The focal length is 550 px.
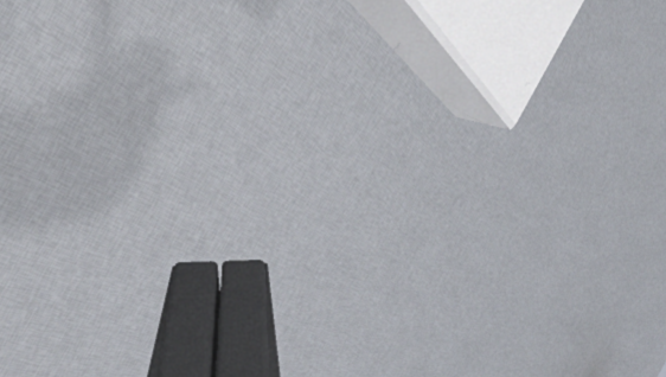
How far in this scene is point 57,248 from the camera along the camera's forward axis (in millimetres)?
853

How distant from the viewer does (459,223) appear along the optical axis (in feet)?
5.288

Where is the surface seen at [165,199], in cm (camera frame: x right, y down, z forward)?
(-30.0, 2.0, 95.9)

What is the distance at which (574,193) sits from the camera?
80.20 inches

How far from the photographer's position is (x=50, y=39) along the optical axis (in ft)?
2.494

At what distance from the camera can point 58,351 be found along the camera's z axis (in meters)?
0.905

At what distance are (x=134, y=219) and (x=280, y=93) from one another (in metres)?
0.363

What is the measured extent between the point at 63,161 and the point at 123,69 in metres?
0.172

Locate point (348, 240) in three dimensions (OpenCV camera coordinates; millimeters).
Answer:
(35, 123, 1320)

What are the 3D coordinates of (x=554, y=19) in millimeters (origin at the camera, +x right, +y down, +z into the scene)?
(81, -63, 217)

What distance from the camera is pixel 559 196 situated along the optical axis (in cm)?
197.1

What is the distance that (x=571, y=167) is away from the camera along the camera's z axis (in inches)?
77.21

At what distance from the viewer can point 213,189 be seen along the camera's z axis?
1022 millimetres

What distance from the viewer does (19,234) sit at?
31.75 inches
